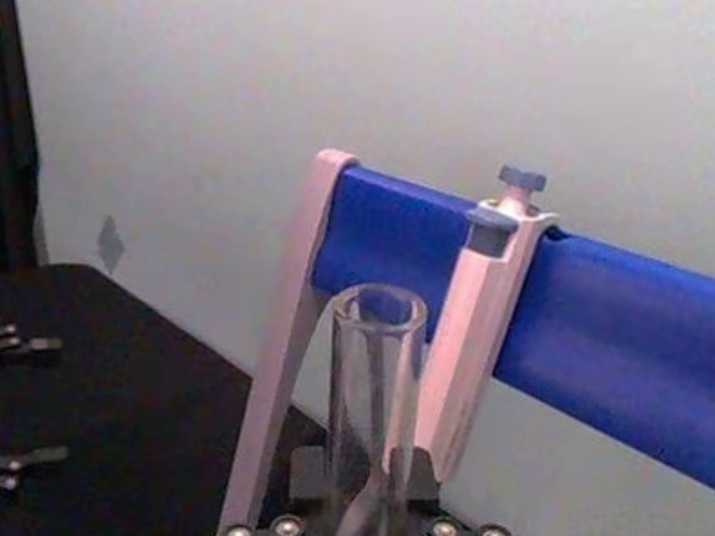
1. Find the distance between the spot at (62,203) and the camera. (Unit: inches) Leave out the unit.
36.0
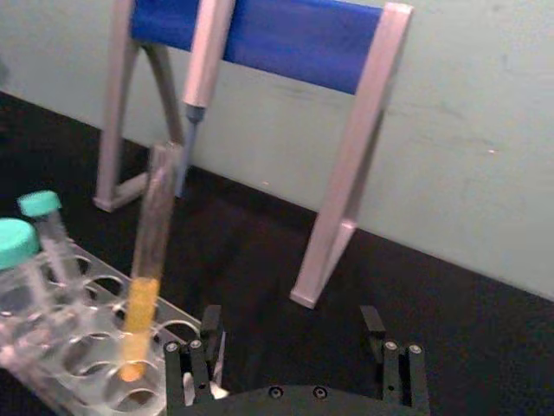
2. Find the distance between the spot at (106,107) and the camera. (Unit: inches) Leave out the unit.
15.5
